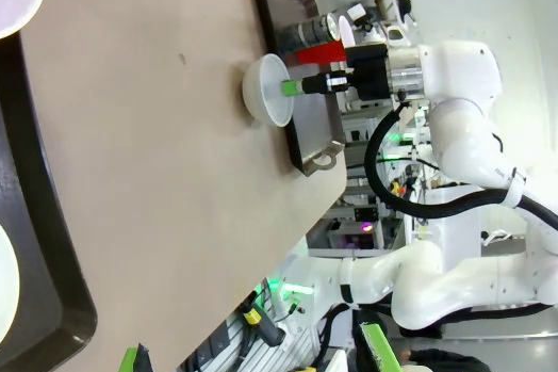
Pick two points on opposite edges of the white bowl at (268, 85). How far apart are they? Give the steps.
Real size ≈ 10.6 cm
Edge pixels: (261, 58), (273, 125)
Size in pixels = sqrt((273 - 261)^2 + (125 - 58)^2) = 68 px
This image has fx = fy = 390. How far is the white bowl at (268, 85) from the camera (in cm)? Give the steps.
Depth = focal length * real size / size in pixels = 390 * 10.6 / 68 = 60.8 cm
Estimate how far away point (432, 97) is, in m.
0.508
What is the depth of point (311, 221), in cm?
79.0
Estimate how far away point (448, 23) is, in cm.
384.0
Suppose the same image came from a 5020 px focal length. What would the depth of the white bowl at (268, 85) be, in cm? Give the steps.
Depth = focal length * real size / size in pixels = 5020 * 10.6 / 68 = 782.5 cm
